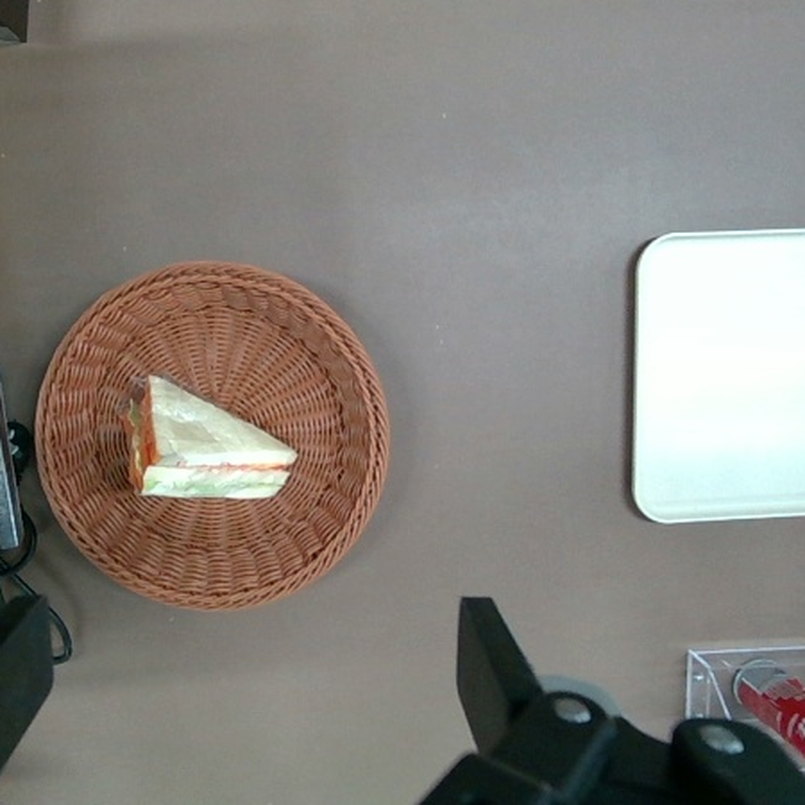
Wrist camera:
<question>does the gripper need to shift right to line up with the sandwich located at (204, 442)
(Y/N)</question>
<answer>N</answer>
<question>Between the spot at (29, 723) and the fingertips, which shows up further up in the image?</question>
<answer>the fingertips</answer>
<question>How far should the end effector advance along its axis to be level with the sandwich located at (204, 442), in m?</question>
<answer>0.36 m</answer>
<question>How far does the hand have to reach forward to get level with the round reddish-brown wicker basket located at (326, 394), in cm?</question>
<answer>45 cm</answer>
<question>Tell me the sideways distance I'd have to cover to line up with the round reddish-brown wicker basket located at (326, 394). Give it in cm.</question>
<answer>right: 3 cm</answer>
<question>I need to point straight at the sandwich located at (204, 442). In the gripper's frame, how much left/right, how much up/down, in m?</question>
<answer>left: 0.07 m, down: 0.05 m</answer>
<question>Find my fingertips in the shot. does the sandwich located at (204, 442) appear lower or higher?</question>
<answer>higher</answer>
